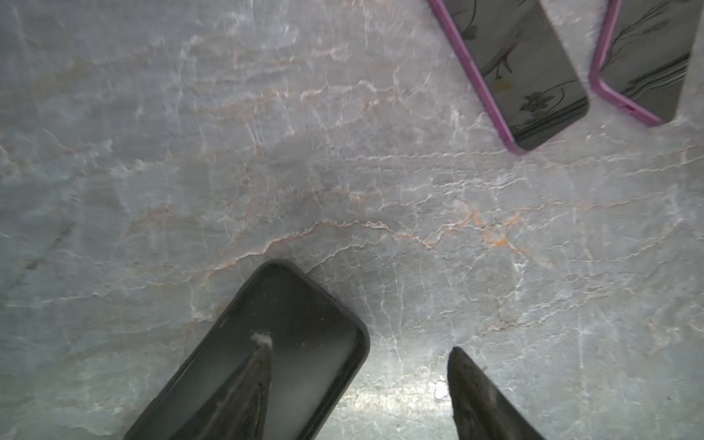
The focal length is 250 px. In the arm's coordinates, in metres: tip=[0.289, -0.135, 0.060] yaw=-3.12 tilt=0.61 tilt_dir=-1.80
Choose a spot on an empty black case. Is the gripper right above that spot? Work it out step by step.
Empty black case: at (289, 304)
Where the gripper would land: (343, 324)
Offset right in the picture ~ -0.030 m
Offset up in the picture ~ 0.012 m
Picture right, in the arm's axes = (cos(yaw), sin(yaw)) = (cos(-3.12), sin(-3.12)) = (-1.000, -0.022)
Picture up, in the arm's axes = (-sin(yaw), cos(yaw)) = (0.022, -1.000)
Move = offset right * picture right + offset up * picture up = -0.030 * (-1.000, -0.022) + 0.012 * (0.022, -1.000) = (0.030, -0.011) m
Goal = tip + move = (0.289, -0.135) + (0.030, -0.011) = (0.319, -0.146) m
Length of the move = sqrt(0.030**2 + (-0.011)**2) = 0.032 m
Lined up (within 0.02 m)? 0.032 >= 0.02, so no
